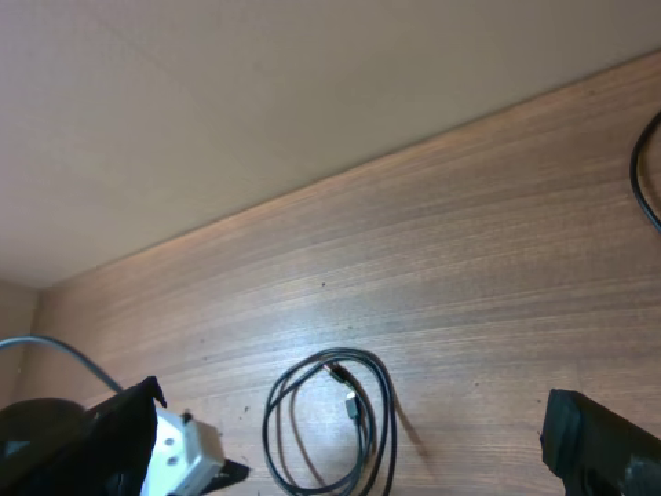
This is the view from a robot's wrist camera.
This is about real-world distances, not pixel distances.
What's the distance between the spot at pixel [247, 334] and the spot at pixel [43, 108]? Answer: 363 mm.
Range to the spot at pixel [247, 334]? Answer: 631 mm.
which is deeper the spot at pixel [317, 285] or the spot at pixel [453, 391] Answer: The spot at pixel [317, 285].
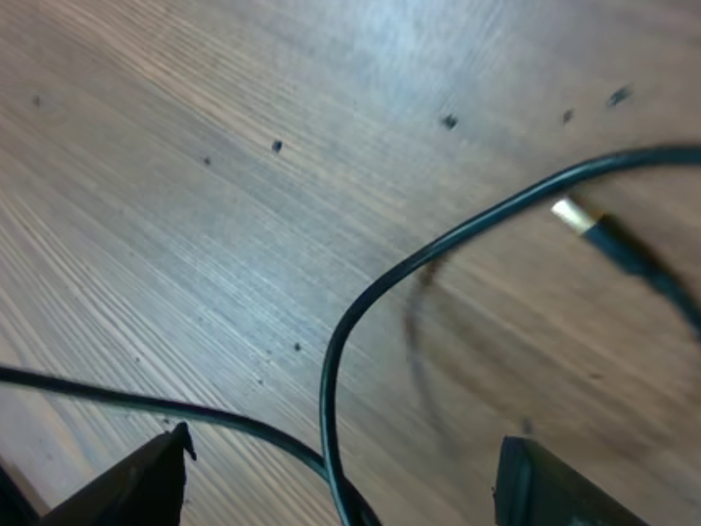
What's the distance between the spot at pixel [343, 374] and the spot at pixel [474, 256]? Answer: 80 mm.
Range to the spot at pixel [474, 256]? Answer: 195 mm.
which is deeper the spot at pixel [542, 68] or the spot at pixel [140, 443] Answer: The spot at pixel [140, 443].
